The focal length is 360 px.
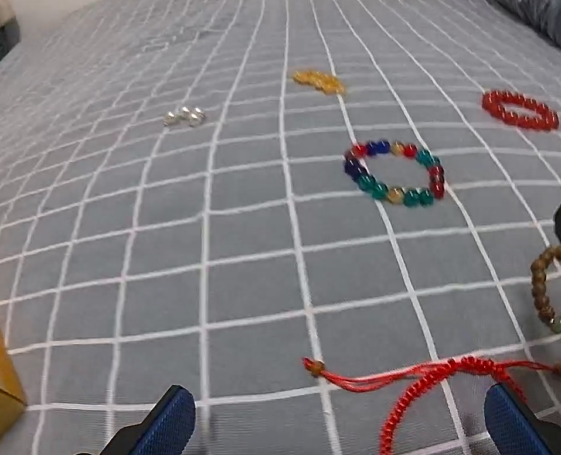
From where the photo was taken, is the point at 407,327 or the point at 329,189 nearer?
the point at 407,327

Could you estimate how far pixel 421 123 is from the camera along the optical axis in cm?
26.1

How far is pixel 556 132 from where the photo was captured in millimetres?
251

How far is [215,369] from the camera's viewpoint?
14.5cm

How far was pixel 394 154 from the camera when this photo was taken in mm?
234

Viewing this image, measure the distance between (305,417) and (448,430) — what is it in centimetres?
5.7

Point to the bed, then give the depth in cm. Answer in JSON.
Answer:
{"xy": [236, 257], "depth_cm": 18.6}

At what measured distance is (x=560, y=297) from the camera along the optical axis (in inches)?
5.80

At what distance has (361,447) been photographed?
0.113 metres

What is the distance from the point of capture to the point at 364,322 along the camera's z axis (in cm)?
15.2

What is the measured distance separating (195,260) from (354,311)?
88mm

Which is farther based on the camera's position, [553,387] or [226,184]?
[226,184]

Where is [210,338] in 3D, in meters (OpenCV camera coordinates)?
(-0.033, 0.049, 0.157)

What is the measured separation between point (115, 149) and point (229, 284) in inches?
7.57

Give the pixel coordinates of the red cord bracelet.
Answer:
[434,423]

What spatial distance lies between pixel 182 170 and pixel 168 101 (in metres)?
0.147

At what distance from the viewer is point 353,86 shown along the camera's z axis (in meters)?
0.317

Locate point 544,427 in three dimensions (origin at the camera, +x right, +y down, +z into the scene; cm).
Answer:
(6.6, 4.9, 6.2)

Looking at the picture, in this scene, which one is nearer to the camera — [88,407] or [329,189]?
[88,407]
